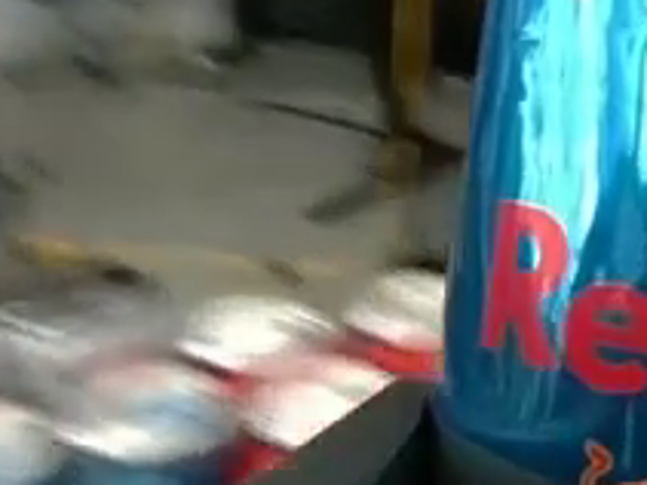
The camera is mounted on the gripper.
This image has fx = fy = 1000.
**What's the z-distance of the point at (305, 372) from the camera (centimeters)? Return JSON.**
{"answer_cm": 39.5}

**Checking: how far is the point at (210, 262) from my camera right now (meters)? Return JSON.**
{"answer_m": 2.828}

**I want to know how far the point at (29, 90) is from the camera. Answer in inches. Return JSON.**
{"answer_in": 172.9}

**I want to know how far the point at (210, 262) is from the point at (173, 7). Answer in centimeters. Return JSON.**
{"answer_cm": 188.5}

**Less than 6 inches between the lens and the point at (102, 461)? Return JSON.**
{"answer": false}

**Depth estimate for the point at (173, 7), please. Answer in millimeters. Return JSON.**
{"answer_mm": 4377}

